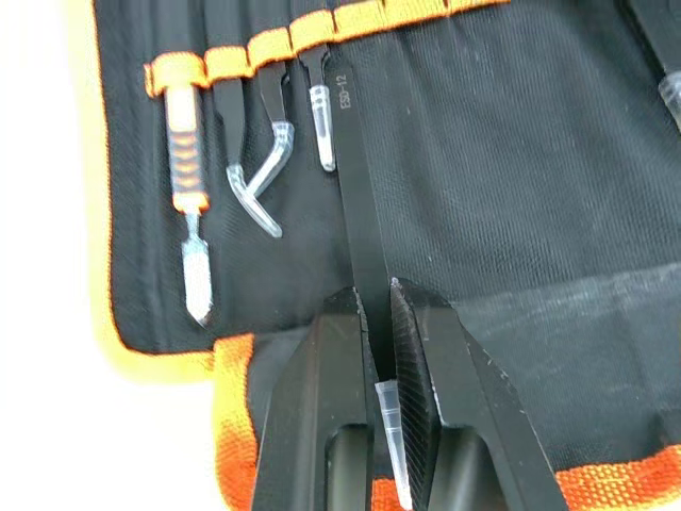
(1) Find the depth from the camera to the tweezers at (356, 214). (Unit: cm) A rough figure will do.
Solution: 11
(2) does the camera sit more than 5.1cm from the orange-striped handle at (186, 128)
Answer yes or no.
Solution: yes
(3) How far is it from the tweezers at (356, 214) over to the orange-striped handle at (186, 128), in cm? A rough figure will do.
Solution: 6
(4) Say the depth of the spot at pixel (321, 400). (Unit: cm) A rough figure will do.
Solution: 6
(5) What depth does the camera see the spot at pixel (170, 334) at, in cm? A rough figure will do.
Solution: 12
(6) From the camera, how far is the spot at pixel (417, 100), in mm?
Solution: 121
